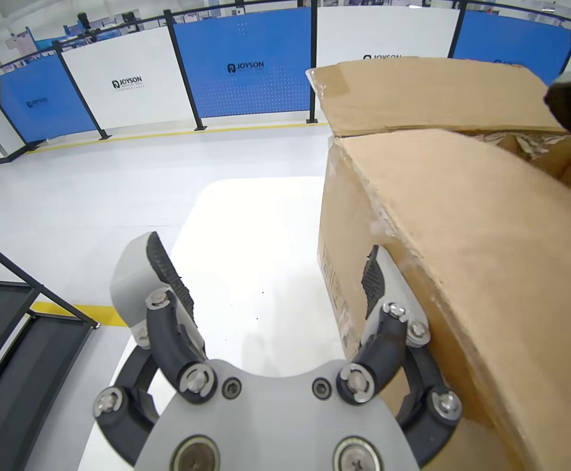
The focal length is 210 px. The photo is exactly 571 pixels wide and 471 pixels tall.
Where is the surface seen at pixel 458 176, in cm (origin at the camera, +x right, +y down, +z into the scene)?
(11.2, -4.0, 12.7)

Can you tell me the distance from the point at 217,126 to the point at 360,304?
10.155 ft

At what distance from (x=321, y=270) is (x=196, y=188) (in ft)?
5.604

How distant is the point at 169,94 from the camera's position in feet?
8.167

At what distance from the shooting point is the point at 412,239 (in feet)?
0.322

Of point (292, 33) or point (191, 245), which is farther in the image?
point (292, 33)

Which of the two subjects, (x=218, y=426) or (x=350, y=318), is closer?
(x=218, y=426)

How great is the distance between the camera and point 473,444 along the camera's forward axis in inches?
2.51

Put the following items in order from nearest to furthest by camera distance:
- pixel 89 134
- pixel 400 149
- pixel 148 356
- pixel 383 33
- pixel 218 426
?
pixel 218 426 → pixel 148 356 → pixel 400 149 → pixel 383 33 → pixel 89 134

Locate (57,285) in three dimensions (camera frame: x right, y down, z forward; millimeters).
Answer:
(-1261, 248, 1143)

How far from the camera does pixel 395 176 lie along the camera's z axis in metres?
0.131

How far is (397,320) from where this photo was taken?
0.079m

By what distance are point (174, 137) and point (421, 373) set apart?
3.138 metres

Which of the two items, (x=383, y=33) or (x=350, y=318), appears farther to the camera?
(x=383, y=33)

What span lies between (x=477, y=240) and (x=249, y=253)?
0.252 meters

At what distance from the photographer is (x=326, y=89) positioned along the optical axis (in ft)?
0.705

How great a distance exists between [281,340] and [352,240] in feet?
0.431

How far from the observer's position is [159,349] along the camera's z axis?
69mm

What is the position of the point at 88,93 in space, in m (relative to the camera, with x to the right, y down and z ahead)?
(-2.377, -1.865, 2.475)

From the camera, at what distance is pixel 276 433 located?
5.1cm

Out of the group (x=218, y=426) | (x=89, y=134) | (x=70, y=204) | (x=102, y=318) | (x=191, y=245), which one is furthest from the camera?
(x=89, y=134)

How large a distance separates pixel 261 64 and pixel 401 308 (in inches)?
115.48

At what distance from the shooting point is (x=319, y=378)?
0.061 m
